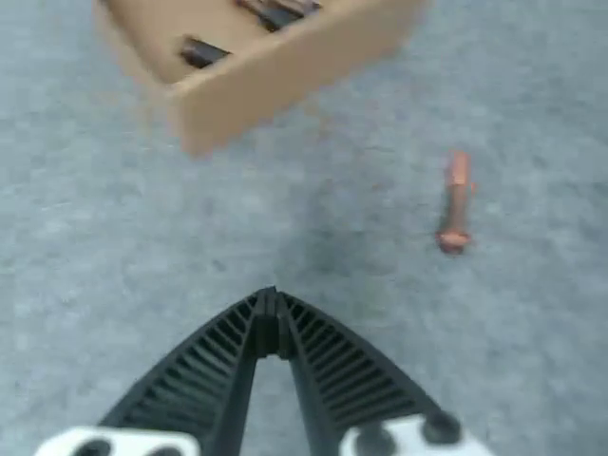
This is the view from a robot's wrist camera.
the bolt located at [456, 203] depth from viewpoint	10.9 inches.
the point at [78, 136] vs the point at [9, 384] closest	The point at [9, 384].
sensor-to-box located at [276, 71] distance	10.1 inches.
